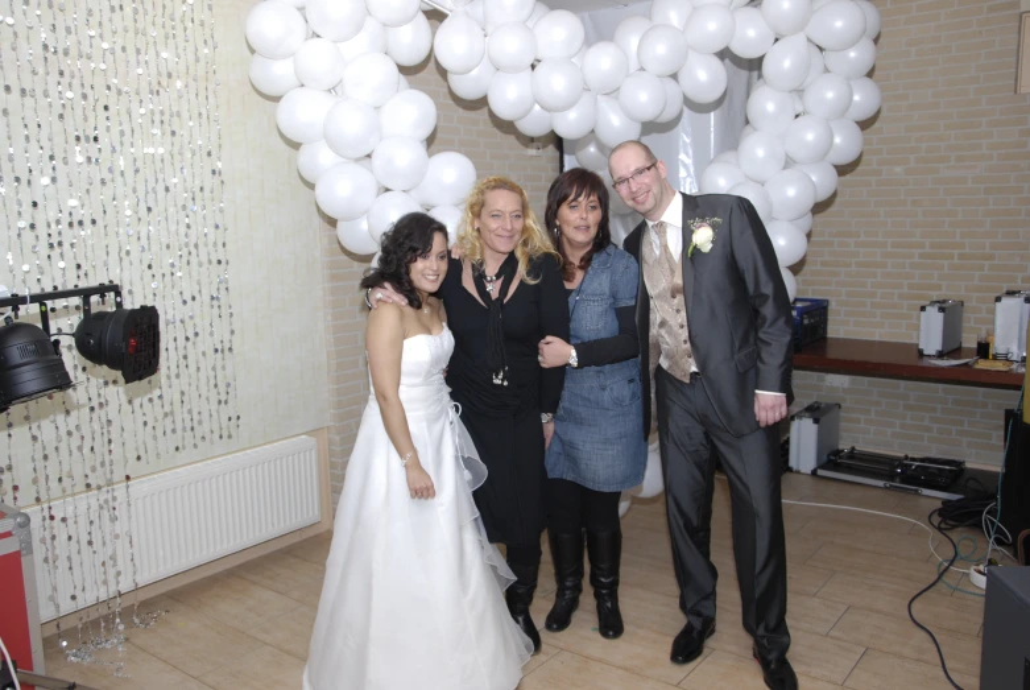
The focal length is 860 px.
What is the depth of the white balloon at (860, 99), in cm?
375.8
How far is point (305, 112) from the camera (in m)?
3.06
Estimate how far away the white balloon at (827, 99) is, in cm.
356.2
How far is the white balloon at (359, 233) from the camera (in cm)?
323.0
